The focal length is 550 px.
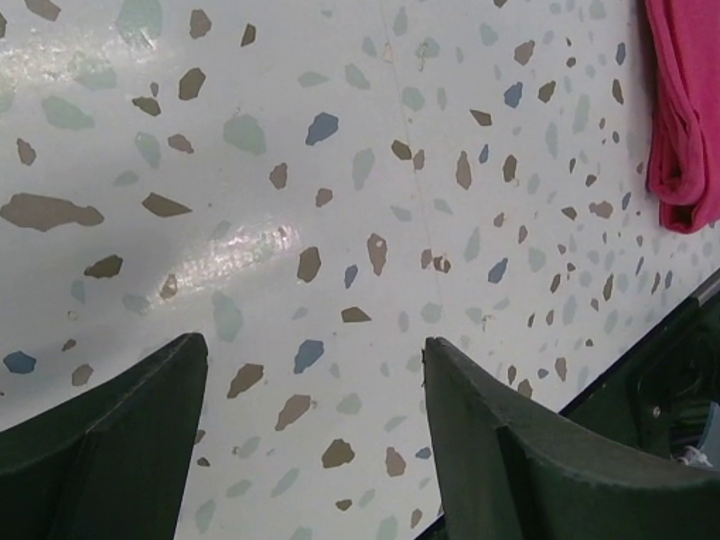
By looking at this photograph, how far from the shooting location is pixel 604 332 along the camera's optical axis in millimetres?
416

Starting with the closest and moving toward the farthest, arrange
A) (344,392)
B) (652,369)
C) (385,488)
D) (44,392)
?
(44,392) → (344,392) → (385,488) → (652,369)

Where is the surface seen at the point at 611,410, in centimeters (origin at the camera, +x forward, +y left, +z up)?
(43.3, -19.5, -10.9)

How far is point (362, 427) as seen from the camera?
0.28m

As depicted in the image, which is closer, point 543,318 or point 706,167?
point 543,318

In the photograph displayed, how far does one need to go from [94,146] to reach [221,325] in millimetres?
85

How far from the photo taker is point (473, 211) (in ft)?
1.02

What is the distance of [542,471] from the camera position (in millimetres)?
67

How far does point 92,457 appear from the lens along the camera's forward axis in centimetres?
7.9

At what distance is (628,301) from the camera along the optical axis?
432 mm

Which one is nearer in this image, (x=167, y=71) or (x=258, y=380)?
(x=167, y=71)

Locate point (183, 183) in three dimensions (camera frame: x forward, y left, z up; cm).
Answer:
(20.9, 6.8, 3.3)

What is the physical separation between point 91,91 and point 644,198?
394mm

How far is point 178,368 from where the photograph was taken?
0.12 metres

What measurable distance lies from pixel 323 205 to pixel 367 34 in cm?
8.2

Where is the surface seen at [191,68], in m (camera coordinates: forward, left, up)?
(0.205, 0.064, 0.076)

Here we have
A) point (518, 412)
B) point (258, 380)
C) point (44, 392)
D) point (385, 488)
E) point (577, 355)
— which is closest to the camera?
point (518, 412)

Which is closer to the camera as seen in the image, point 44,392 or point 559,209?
point 44,392

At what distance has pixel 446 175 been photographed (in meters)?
0.29

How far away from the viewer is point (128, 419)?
0.302 ft

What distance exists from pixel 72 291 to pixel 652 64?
418mm

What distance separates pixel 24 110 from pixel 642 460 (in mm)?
193

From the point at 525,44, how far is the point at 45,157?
0.861ft
